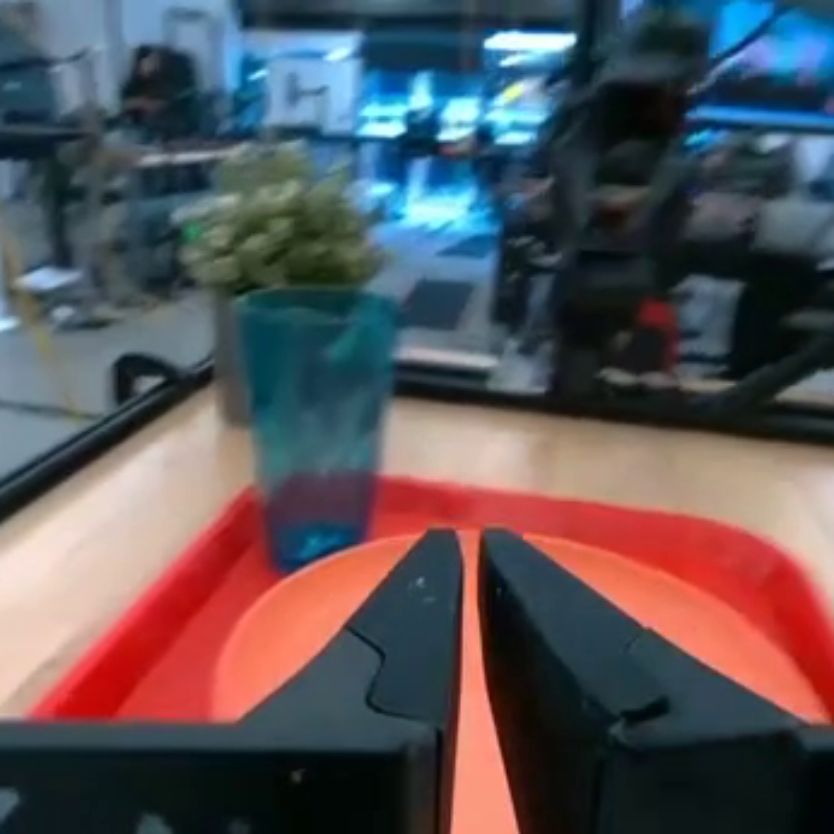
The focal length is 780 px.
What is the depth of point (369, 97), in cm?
485.9
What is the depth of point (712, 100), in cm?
113.8
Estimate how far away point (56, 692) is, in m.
0.336
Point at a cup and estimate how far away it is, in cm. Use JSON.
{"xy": [316, 333], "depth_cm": 40.0}
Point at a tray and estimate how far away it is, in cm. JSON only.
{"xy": [143, 676], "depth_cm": 37.6}
